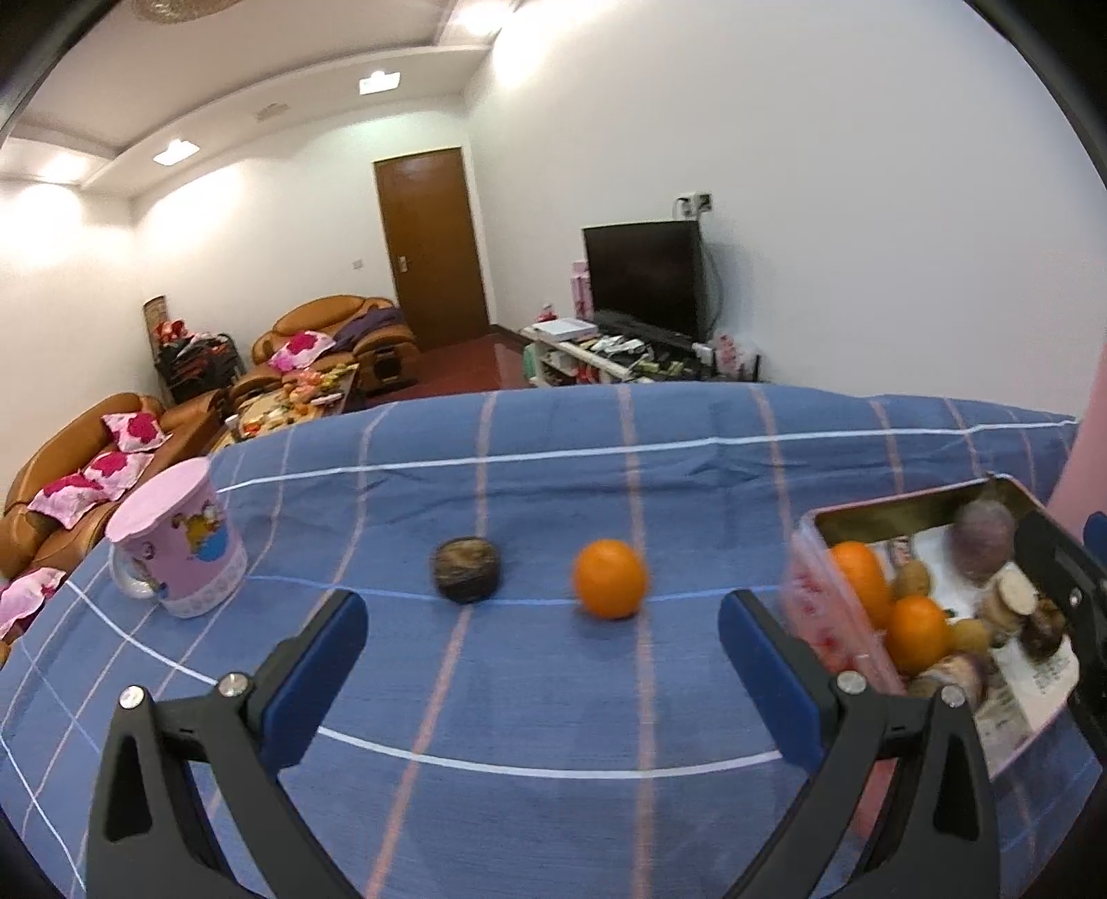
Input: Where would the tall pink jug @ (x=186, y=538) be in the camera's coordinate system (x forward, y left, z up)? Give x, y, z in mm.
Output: (200, 229, -42)
